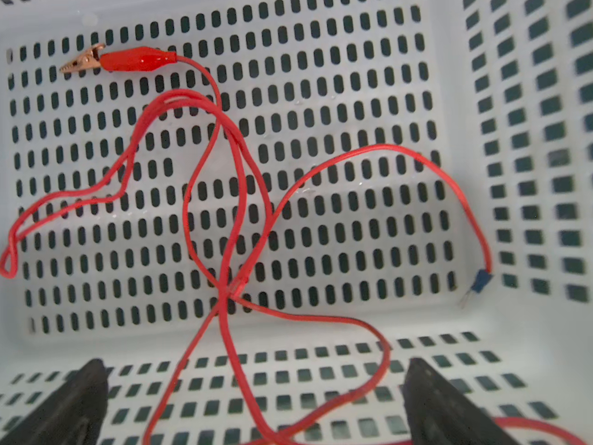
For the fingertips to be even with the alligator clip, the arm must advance 5 inches.
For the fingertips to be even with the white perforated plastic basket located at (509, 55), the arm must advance 4 inches.
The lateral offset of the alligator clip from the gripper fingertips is 4 inches left.
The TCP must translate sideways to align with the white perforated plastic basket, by 5 inches right.
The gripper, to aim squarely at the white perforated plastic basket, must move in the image up.
